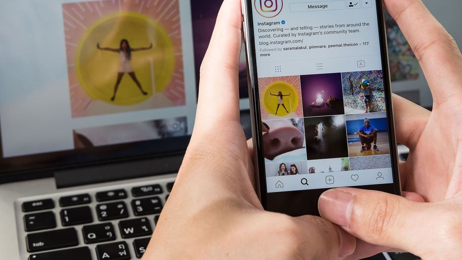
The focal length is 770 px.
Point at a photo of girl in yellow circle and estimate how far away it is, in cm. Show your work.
Pixel: (280, 97)
Edge pixels: (270, 76), (290, 117)
Span in pixels = √((290 - 270)² + (117 - 76)²) = 46 px
Physical span ≈ 2.1 cm
Distance from the camera = focal length · physical span / span in pixels = 770 · 2.1 / 46 = 35.2 cm
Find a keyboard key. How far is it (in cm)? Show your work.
Pixel: (52, 240)
Edge pixels: (27, 243), (77, 236)
Span in pixels = √((77 - 27)² + (243 - 236)²) = 50 px
Physical span ≈ 2.4 cm
Distance from the camera = focal length · physical span / span in pixels = 770 · 2.4 / 50 = 37.0 cm
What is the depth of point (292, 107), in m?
0.356
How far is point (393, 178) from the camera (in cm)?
35.2
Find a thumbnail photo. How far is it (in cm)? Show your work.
Pixel: (124, 54)
Edge pixels: (69, 83), (179, 26)
Span in pixels = √((179 - 69)² + (83 - 26)²) = 124 px
Physical span ≈ 6.9 cm
Distance from the camera = focal length · physical span / span in pixels = 770 · 6.9 / 124 = 42.8 cm
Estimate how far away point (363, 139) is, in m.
0.356
